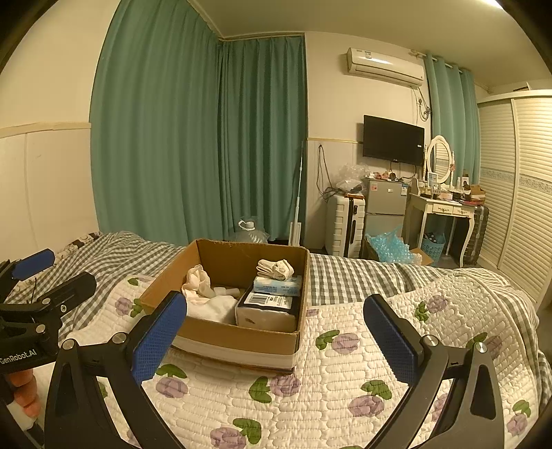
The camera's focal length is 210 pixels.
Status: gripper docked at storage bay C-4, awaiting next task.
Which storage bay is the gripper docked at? The gripper is docked at storage bay C-4.
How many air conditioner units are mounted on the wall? There is one air conditioner unit on the wall.
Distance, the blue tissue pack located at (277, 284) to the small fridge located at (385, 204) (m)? 1.636 m
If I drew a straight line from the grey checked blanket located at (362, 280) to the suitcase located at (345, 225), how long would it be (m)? 1.342 m
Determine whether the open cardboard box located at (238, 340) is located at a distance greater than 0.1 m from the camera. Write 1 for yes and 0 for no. 1
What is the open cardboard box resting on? It is resting on a bed with a white quilted cover that has a floral pattern.
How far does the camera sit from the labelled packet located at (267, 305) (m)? 0.273 m
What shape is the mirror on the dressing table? Oval
